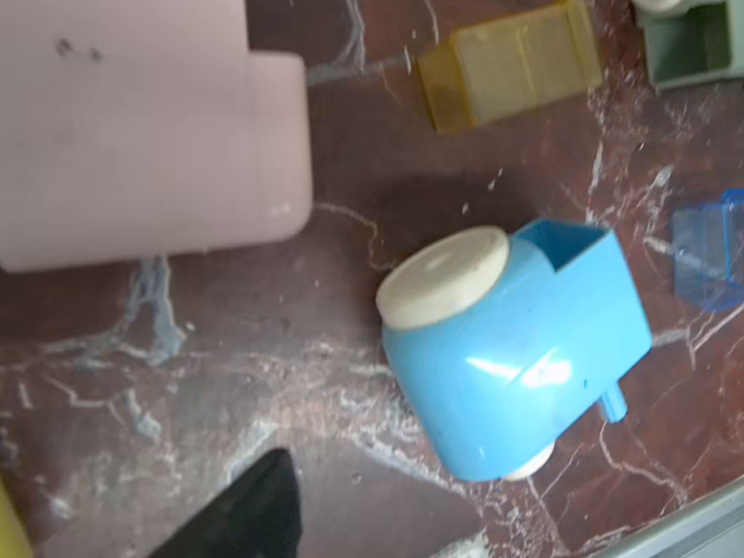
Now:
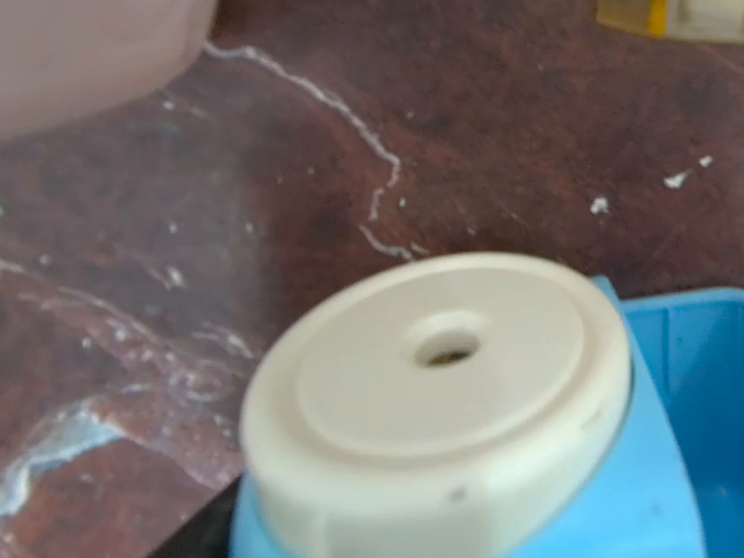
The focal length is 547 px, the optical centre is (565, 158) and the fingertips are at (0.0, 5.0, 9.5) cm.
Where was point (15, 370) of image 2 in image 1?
[216, 412]
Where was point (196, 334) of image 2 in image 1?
[302, 350]
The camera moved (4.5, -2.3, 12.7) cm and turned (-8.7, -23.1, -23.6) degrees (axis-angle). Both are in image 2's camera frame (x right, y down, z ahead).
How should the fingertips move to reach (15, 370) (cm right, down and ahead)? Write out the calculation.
Match in image 1: (216, 412)
Lens distortion: small
Without the rotation = (216, 412) rotated by (8.7, 23.1, 23.6) degrees = (436, 199)
Shift in x = 436 − 15 = 421 px
Pixels from centre = 436 − 565 = -129 px
Depth = (focal length × move right − pixels from centre × move ahead) / shift = (547 × 4.5 − (-129) × 12.7) / 421 = (2461.5 − (-1638.3)) / 421 = 4099.8 / 421 = 9.7 cm
Right of the camera ≈ -9.8 cm
Down from the camera ≈ 3.6 cm
Offset = (right, down, depth) − fingertips = (-9.8, 3.6, 9.7) − (0.0, 5.0, 9.5) = (-9.8, -1.4, 0.2) cm
Is that point where the fingertips would close? no
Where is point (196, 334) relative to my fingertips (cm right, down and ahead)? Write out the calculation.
Match in image 1: (302, 350)
Lens distortion: small
Without the rotation = (302, 350) rotated by (8.7, 23.1, 23.6) degrees = (509, 184)
Shift in x = 509 − 196 = 313 px
Pixels from centre = 509 − 565 = -56 px
Depth = (focal length × move right − pixels from centre × move ahead) / shift = (547 × 4.5 − (-56) × 12.7) / 313 = (2461.5 − (-711.2)) / 313 = 3172.7 / 313 = 10.1 cm
Right of the camera ≈ -6.8 cm
Down from the camera ≈ 3.0 cm
Offset = (right, down, depth) − fingertips = (-6.8, 3.0, 10.1) − (0.0, 5.0, 9.5) = (-6.8, -2.0, 0.6) cm
Is that point where the fingertips would close? no
